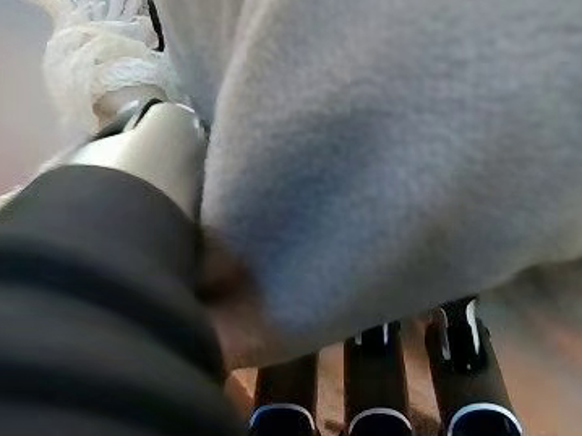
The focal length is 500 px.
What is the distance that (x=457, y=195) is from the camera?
72 millimetres

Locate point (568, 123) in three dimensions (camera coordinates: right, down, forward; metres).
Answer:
(0.038, -0.013, 0.068)

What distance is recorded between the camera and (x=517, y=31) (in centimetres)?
6.7

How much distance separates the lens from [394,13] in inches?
2.80

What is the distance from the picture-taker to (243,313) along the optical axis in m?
0.09

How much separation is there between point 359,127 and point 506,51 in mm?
22

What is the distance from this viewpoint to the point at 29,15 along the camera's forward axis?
576mm

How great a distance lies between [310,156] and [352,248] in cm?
1.6

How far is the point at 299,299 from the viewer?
0.09 m

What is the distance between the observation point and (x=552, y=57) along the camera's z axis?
0.217ft

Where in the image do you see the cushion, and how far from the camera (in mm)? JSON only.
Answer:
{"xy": [527, 104], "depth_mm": 68}

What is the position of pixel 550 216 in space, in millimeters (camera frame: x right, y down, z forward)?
(39, 0, 74)

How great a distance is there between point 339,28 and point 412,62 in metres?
0.01

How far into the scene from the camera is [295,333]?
0.286 ft

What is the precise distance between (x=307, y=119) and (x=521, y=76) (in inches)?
1.19
